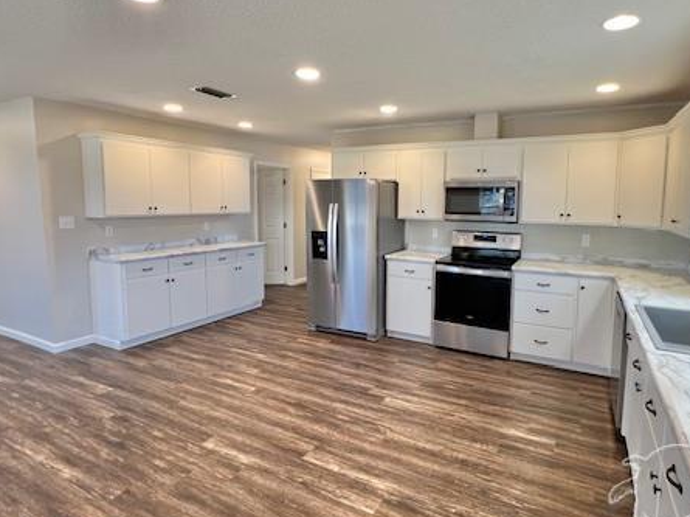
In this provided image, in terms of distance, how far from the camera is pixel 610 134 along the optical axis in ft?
11.4

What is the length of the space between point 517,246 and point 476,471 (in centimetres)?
260

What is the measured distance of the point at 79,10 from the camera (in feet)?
7.05

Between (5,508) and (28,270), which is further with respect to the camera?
(28,270)

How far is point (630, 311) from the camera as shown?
7.30ft

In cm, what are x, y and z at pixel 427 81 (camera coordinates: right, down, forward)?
(67, -142, 309)

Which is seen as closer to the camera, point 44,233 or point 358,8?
point 358,8

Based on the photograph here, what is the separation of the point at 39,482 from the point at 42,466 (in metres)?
0.16

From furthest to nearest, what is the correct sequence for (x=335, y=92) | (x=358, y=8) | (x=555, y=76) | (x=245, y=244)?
(x=245, y=244) > (x=335, y=92) > (x=555, y=76) > (x=358, y=8)

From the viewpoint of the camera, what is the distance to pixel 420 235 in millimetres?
4921

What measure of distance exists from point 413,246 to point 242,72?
2830mm

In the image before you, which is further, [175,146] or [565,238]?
[175,146]

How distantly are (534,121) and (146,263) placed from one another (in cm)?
445

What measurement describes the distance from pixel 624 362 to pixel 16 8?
3974 mm

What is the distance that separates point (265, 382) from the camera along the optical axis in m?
3.65

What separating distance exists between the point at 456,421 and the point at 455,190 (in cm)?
242

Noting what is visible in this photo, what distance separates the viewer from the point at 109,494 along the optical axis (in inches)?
93.6

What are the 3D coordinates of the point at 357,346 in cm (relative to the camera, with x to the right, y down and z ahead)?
(17, 96, 447)

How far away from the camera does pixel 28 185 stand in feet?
14.4

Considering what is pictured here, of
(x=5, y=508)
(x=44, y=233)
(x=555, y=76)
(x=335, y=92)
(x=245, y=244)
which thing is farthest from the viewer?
(x=245, y=244)

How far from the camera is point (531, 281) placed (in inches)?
144

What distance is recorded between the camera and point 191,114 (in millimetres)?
4737

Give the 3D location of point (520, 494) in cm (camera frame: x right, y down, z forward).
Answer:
(96, 127, 214)
